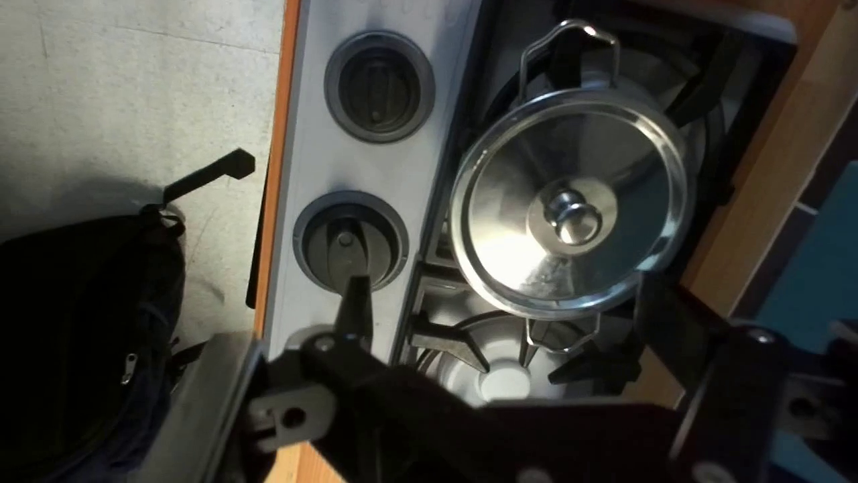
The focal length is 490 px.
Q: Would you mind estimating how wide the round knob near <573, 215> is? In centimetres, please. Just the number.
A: 2.2
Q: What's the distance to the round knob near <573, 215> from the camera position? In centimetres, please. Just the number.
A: 19.0
